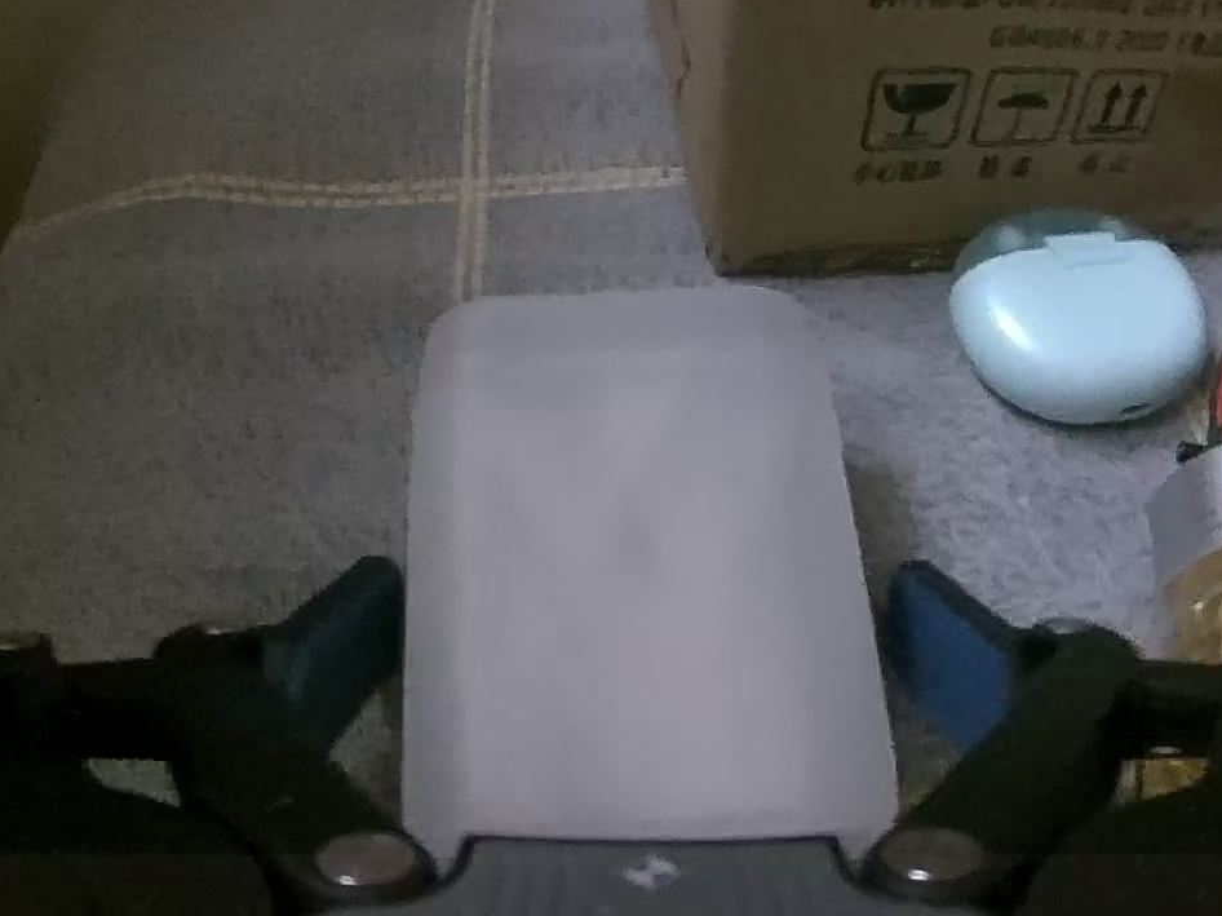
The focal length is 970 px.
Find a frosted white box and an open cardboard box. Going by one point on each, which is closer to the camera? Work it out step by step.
Frosted white box: pixel (633, 565), depth ~ 12.0 cm
Open cardboard box: pixel (1048, 88), depth ~ 17.5 cm
Compare the depths: 12.0 < 17.5
Closer to the camera: frosted white box
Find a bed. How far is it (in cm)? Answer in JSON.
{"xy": [271, 253], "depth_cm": 20.7}
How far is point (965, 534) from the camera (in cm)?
16.7
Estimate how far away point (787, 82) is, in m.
0.168
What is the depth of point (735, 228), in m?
0.194
